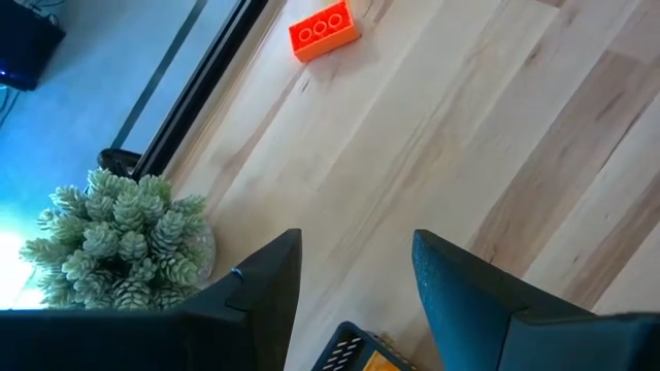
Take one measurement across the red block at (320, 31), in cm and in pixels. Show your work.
Actual span: about 6.7 cm
Opposite edges: (290, 46), (353, 17)
Apparent span = sqrt((353 - 290)^2 + (46 - 17)^2) = 69 px
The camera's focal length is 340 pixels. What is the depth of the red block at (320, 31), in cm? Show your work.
Distance from the camera = focal length * actual span / apparent span = 340 * 6.7 / 69 = 33.0 cm
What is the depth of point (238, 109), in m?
0.372
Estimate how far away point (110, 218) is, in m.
0.253
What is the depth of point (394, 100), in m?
0.305
